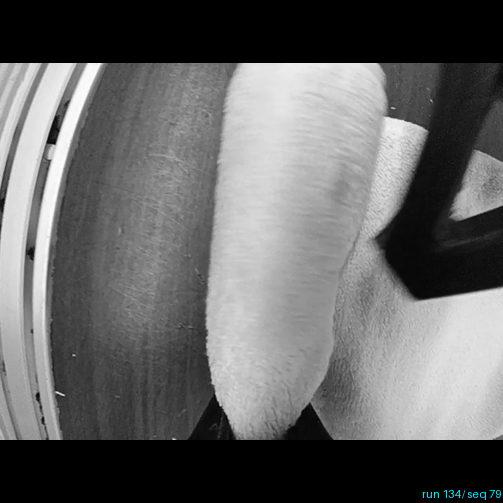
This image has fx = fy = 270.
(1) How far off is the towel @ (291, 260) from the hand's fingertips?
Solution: 5.4 centimeters
